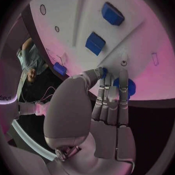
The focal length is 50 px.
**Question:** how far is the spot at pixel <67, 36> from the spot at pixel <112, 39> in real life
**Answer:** ~3.3 inches

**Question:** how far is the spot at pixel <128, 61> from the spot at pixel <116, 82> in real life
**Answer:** ~2.0 inches

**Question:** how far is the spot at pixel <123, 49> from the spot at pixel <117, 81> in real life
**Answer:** ~2.5 inches

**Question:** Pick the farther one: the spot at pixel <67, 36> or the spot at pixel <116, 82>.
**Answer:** I think the spot at pixel <116, 82>.

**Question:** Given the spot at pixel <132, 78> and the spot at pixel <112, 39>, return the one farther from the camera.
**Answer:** It's the spot at pixel <132, 78>.

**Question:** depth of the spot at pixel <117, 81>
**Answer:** Looks like 4.3 inches.

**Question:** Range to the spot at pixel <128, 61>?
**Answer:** It's 2.7 inches away.

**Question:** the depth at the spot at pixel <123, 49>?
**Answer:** 2.4 inches from the camera.

